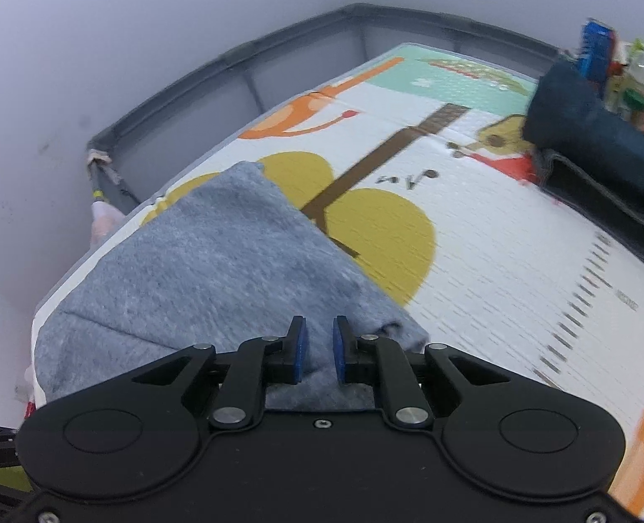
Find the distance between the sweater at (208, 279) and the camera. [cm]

19.9 cm.

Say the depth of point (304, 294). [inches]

6.5 in.

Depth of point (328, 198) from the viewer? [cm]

30.2 cm.

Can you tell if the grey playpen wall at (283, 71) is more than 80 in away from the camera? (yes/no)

No.

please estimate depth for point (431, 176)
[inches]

11.5 in.

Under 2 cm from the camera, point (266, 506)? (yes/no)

No.

